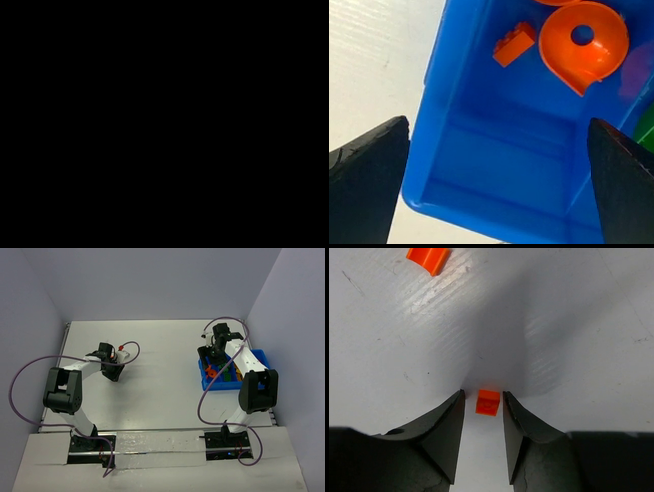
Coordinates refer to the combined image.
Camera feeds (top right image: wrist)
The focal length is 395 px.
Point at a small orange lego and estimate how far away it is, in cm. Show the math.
Position in the image: (514, 43)
Edge pixels: (496, 59), (533, 28)
Apparent span = sqrt((533 - 496)^2 + (59 - 28)^2) = 48 px
Actual span: about 2.7 cm
Depth = focal length * actual span / apparent span = 395 * 2.7 / 48 = 22.2 cm
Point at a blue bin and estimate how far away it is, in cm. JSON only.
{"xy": [444, 89], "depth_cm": 16.3}
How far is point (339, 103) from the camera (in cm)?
27.7
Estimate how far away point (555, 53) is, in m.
0.221
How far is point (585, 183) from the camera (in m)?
0.214
